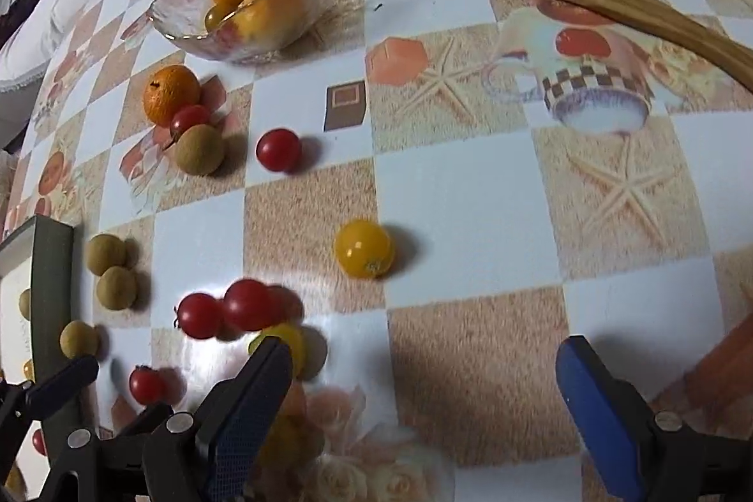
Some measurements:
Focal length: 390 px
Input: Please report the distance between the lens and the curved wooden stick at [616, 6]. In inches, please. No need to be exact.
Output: 6 inches
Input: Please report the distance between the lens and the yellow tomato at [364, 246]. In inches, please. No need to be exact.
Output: 5 inches
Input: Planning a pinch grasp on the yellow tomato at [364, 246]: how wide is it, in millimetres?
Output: 23 millimetres
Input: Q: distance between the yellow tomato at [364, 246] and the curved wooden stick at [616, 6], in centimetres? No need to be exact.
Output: 16 centimetres
